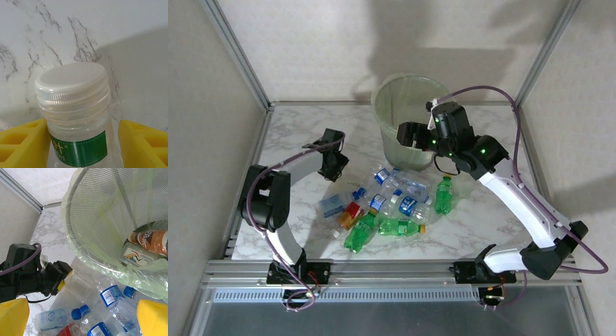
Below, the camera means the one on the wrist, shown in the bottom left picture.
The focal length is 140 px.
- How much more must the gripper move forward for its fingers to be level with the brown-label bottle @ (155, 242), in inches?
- 9 in
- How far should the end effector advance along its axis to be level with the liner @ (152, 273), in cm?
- 4 cm
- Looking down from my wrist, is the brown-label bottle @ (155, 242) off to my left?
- No
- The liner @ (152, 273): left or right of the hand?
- Right
